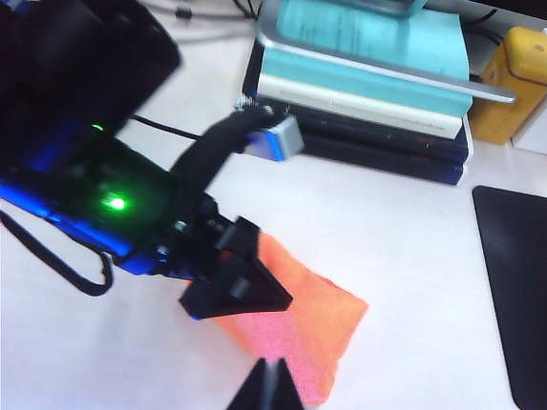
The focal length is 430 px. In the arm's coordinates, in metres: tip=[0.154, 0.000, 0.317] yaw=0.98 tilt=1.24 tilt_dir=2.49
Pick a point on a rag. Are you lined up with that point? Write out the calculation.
Rag: at (301, 325)
Going straight down, the gripper lands: below the picture
Error right in the picture ≈ 0.045 m
Error up in the picture ≈ 0.124 m
Picture right, in the arm's axes = (cos(yaw), sin(yaw)) = (cos(0.98), sin(0.98)) = (0.557, 0.830)
Picture up, in the arm's axes = (-sin(yaw), cos(yaw)) = (-0.830, 0.557)
Move = error right · picture right + error up · picture up = 0.045 · (0.557, 0.830) + 0.124 · (-0.830, 0.557) = (-0.078, 0.106) m
Target = tip + move = (0.154, 0.000) + (-0.078, 0.106) = (0.076, 0.106) m
Length of the move = √((-0.078)² + 0.106²) = 0.132 m
Lined up (within 0.02 m)? 0.132 ≥ 0.02, so no
